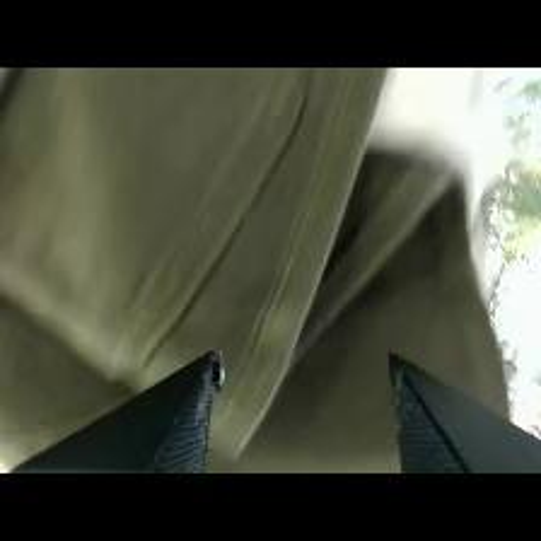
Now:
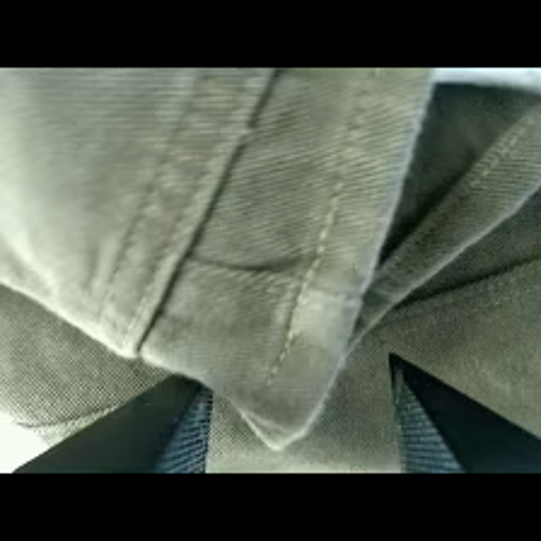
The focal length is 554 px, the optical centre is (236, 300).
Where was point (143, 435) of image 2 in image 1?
on the gripper
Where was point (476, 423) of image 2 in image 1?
on the gripper
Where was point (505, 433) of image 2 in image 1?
on the gripper
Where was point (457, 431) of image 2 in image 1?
on the gripper
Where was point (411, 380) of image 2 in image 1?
on the gripper
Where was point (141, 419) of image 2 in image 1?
on the gripper
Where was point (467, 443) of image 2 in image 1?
on the gripper
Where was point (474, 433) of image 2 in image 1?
on the gripper
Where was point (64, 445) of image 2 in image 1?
on the gripper
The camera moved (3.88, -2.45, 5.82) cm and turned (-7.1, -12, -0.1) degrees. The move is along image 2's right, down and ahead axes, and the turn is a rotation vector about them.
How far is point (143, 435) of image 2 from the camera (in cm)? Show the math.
Same point in image 1: it moves with the camera, so can't triangulate
Depth: about 11.2 cm
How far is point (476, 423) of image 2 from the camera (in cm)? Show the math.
Same point in image 1: it moves with the camera, so can't triangulate
Depth: about 11.7 cm
